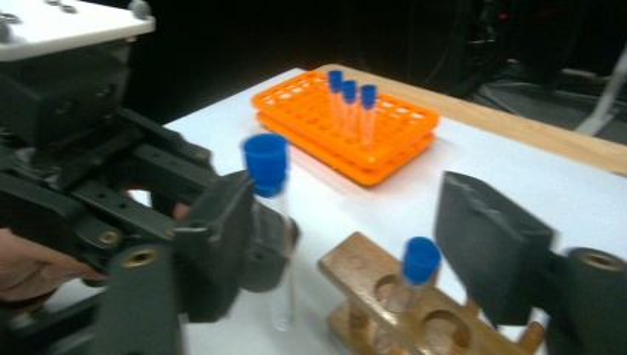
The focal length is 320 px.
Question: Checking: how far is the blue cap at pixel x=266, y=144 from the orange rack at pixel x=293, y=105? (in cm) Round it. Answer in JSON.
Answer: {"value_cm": 34}

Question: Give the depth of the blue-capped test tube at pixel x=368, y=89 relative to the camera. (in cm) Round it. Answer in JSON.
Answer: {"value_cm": 30}

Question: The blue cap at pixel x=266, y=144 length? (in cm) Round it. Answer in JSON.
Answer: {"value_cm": 2}

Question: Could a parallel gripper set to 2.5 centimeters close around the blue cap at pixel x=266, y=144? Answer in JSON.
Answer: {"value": true}

